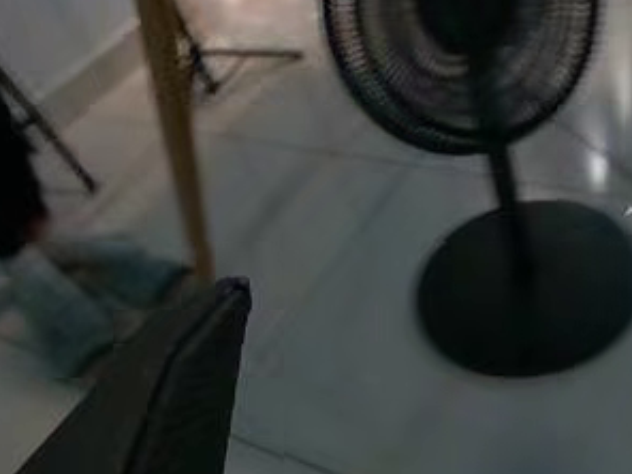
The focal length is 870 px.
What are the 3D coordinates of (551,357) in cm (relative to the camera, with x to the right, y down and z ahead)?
(29.6, 14.9, 109.7)

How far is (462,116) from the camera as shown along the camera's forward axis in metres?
0.981

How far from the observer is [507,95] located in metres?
0.947

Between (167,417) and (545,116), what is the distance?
0.881m

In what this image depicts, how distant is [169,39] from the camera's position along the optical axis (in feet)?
3.827

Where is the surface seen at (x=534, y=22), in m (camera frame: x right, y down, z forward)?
(0.231, -0.229, 0.909)

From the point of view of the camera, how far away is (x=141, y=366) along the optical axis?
0.097 m

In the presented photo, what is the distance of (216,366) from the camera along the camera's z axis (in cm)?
9.4

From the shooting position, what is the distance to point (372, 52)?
1.011 metres

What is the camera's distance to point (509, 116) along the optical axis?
94.7 cm

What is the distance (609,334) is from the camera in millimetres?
1088

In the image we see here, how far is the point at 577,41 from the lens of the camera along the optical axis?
87.6 centimetres

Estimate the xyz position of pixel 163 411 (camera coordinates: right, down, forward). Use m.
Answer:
(-0.013, 0.015, 0.082)
